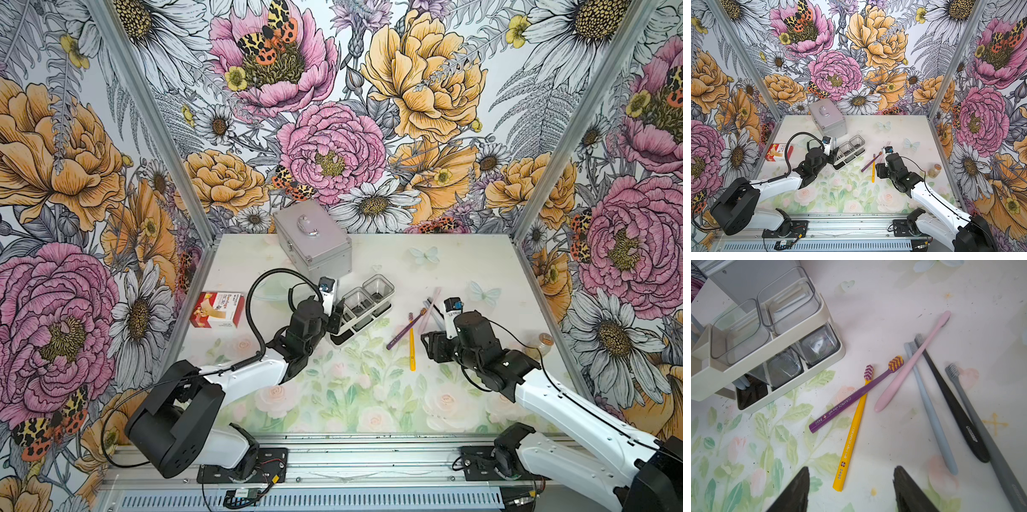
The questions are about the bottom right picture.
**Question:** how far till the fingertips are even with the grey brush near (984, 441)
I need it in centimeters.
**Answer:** 6.8 centimeters forward.

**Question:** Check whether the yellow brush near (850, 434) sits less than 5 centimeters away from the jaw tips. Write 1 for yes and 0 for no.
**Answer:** 0

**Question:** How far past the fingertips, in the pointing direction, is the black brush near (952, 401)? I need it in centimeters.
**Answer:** Around 10.5 centimeters to go.

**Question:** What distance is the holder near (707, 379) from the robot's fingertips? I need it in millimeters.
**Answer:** It's 213 millimeters.

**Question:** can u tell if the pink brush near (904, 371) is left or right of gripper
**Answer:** Right, no doubt.

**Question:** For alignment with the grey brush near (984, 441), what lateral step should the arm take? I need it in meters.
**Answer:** 0.162 meters to the right or so.

